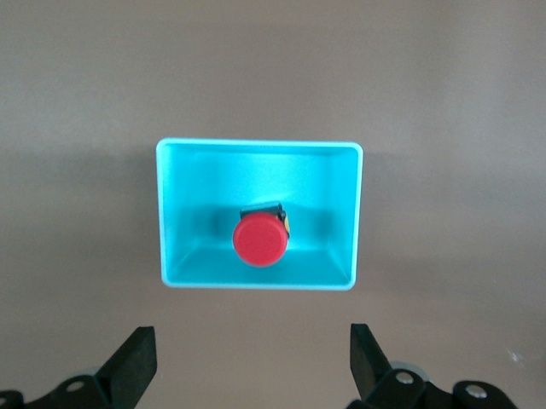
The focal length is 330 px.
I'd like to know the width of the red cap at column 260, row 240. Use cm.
3.8 cm.
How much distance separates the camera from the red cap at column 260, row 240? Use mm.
230 mm.
